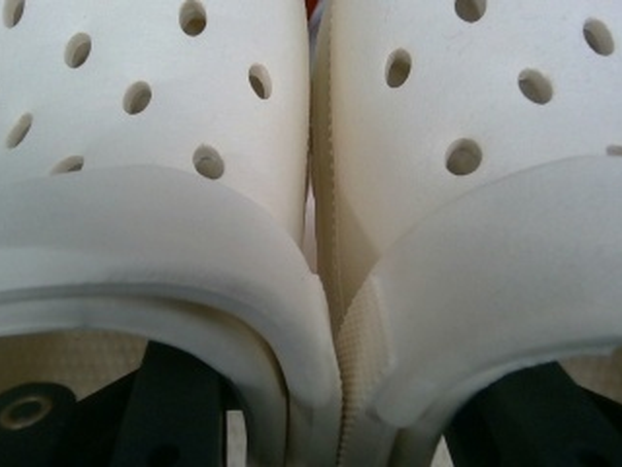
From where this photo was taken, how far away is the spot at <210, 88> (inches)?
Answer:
Maybe 3.2 inches.
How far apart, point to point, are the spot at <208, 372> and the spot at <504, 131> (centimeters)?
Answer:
About 6.3 centimeters.
